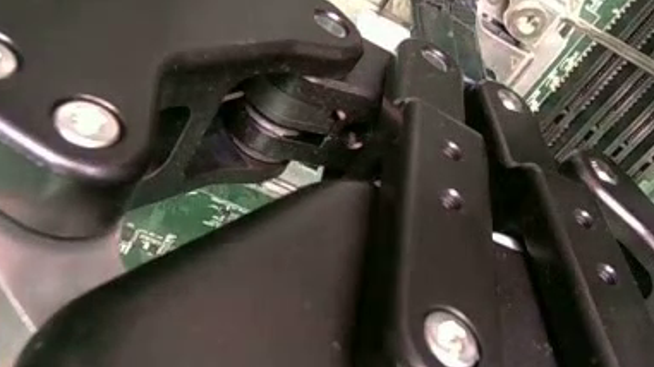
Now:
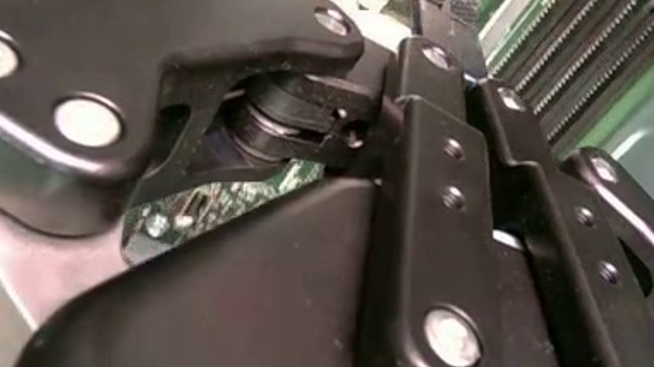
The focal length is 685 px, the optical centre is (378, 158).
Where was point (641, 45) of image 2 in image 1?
hidden
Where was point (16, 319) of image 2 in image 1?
on the gripper
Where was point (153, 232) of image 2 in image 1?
hidden
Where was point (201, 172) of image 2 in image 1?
on the gripper
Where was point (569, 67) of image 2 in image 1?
hidden
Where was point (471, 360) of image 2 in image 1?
on the gripper
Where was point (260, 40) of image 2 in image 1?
on the gripper
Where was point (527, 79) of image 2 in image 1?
hidden
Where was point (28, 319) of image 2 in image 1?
on the gripper
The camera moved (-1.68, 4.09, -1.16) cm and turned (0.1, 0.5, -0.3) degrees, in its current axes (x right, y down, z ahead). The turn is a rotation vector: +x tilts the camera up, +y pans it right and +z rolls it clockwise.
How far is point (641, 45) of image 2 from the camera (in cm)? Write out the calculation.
Same point in image 1: hidden, so can't triangulate
Depth: about 20.0 cm
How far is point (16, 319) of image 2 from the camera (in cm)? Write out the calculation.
Same point in image 1: it moves with the camera, so can't triangulate
Depth: about 6.8 cm
